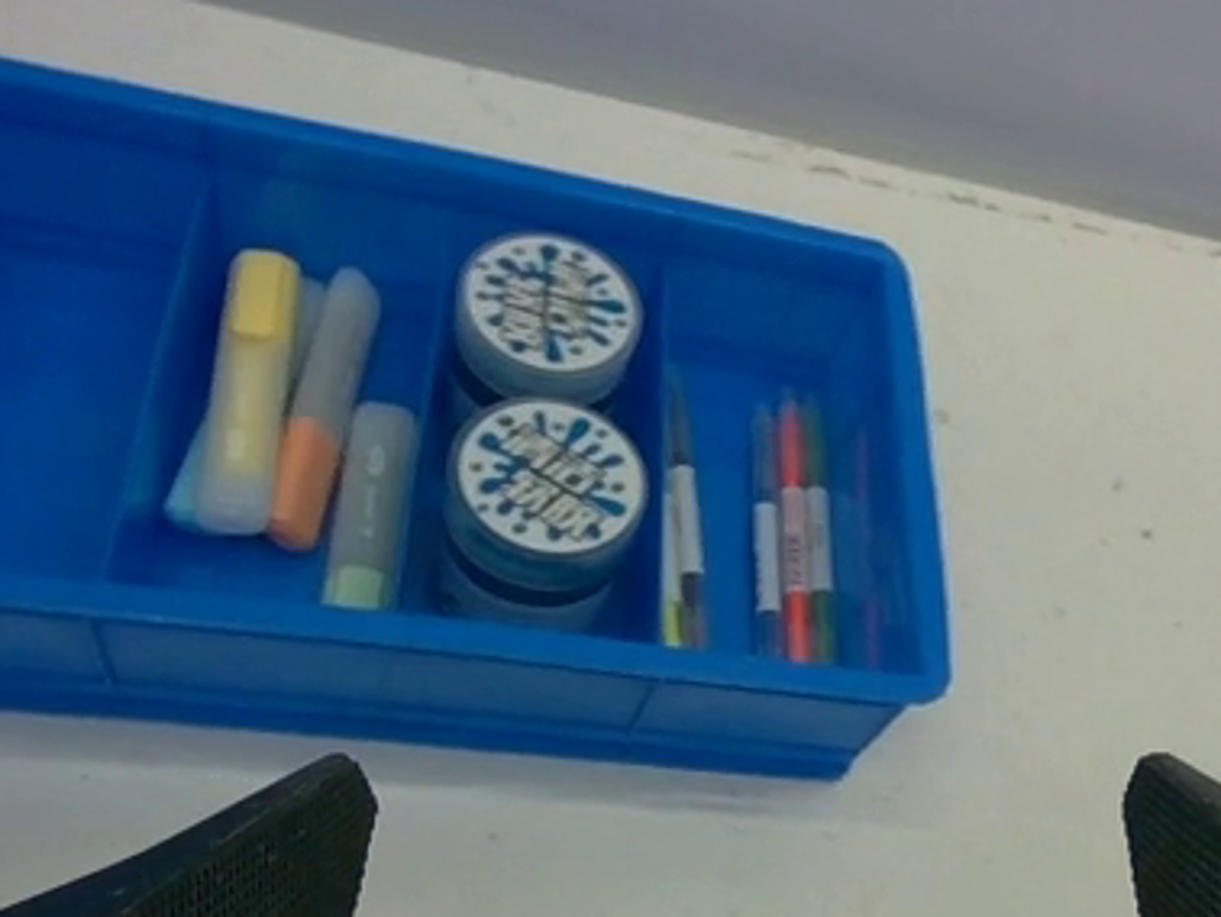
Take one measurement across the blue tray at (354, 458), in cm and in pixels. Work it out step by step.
Physical size ≈ 20.5 cm
Opposite edges: (329, 731), (384, 139)
Size in pixels = √((384 − 329)² + (731 − 139)²) = 595 px
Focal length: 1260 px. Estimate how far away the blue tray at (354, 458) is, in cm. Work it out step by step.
Depth = focal length × physical size ÷ size in pixels = 1260 × 20.5 ÷ 595 = 43.4 cm
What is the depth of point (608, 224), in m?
0.464
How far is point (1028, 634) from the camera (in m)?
0.531
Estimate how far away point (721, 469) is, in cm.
51.5
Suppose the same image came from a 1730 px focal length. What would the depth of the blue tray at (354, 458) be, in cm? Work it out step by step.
Depth = focal length × physical size ÷ size in pixels = 1730 × 20.5 ÷ 595 = 59.6 cm
